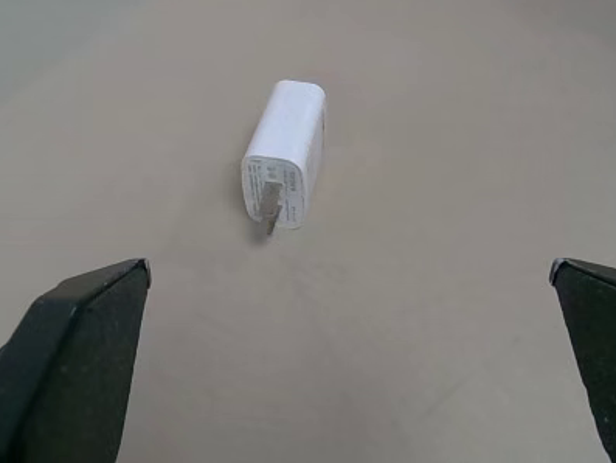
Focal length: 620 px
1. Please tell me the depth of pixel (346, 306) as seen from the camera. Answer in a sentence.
Pixel (346, 306) is at a depth of 8.4 inches.
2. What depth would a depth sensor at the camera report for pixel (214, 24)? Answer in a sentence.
The scene depth at pixel (214, 24) is 12.7 inches.
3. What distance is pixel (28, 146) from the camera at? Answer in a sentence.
Relative to the camera, pixel (28, 146) sits at a depth of 10.4 inches.
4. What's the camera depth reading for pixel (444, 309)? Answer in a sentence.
Seen from the camera, pixel (444, 309) lies at a depth of 8.4 inches.
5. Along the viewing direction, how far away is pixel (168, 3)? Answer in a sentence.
Relative to the camera, pixel (168, 3) sits at a depth of 13.2 inches.
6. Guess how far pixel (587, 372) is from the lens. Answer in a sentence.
Pixel (587, 372) is at a depth of 3.7 inches.
